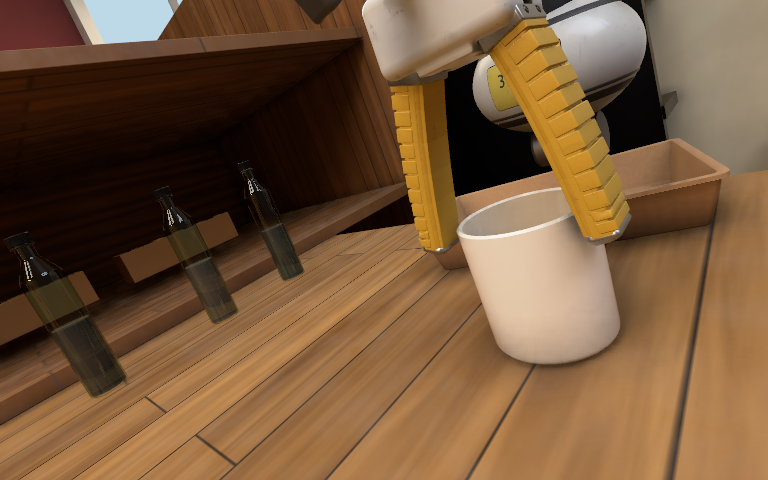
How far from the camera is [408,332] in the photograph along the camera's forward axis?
365mm

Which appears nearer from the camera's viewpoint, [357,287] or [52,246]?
[357,287]

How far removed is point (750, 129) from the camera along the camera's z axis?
5.121ft

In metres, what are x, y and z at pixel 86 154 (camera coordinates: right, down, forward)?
(-0.924, -0.265, 1.209)

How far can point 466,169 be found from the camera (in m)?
2.039

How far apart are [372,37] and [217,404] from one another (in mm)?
341

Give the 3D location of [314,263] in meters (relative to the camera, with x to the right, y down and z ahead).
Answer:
(-0.135, 0.046, 0.757)

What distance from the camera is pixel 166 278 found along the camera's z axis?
3.572ft

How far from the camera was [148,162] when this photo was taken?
1623mm

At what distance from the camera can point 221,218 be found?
1147 mm

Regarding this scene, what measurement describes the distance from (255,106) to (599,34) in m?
1.164

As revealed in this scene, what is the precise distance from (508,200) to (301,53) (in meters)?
0.899

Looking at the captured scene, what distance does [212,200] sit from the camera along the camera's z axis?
1795mm

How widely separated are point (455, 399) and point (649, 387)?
0.110m

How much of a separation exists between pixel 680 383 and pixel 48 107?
1.018 metres

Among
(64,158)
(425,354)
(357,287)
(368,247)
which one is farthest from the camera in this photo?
(64,158)

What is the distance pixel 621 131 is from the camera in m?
1.532

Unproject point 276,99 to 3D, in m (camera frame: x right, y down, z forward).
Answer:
(-0.395, -0.516, 1.431)

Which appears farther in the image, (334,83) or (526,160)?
(526,160)

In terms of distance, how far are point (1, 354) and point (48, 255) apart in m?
0.621

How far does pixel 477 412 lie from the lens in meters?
0.239

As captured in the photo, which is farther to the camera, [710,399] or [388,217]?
[388,217]

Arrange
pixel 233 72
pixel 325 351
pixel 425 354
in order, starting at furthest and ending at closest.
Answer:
pixel 233 72 > pixel 325 351 > pixel 425 354
